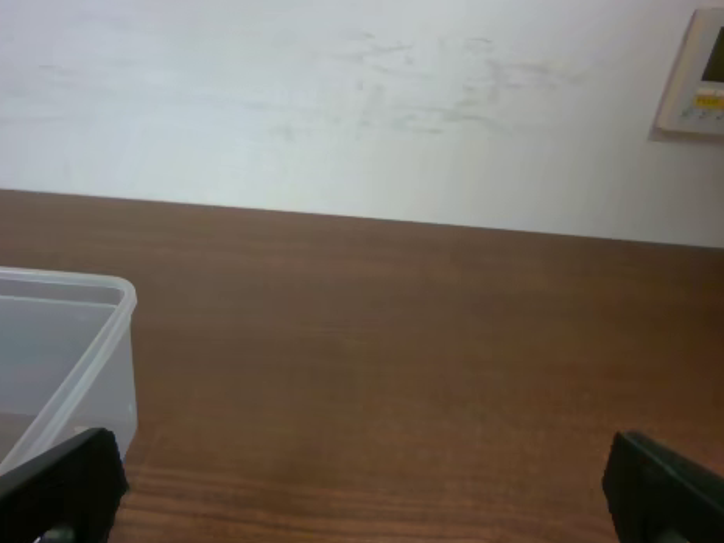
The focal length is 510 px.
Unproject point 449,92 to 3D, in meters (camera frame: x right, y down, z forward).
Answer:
(0.097, -0.199, 0.561)

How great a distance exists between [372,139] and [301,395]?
13.40 inches

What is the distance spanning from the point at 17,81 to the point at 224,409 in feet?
1.557

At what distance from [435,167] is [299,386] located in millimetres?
345

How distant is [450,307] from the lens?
0.470m

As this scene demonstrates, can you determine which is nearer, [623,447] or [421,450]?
[623,447]

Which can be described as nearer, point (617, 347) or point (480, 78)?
point (617, 347)

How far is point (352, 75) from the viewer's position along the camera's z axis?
1.808 feet

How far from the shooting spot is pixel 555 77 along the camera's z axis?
21.74 inches

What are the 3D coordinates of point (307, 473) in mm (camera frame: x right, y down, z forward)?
(-32, 119, 296)

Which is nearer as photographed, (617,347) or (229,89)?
(617,347)

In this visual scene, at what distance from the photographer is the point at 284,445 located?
0.311 meters

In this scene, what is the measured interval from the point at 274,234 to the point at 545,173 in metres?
0.330

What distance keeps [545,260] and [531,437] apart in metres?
0.286

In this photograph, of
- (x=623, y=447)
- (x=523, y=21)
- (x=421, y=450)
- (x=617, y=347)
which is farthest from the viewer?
(x=523, y=21)

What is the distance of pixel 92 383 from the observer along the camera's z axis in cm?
21.6

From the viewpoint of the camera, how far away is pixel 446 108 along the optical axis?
0.568 m

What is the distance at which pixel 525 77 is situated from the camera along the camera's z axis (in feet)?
1.812

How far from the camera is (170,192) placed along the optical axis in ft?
2.021

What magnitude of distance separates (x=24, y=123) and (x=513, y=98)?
1.836 ft

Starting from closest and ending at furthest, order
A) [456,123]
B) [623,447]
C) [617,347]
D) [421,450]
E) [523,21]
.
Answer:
[623,447] < [421,450] < [617,347] < [523,21] < [456,123]

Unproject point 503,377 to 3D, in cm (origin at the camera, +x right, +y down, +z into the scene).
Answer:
(10.9, 8.1, 38.8)

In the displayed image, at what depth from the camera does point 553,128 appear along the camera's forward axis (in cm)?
57.9
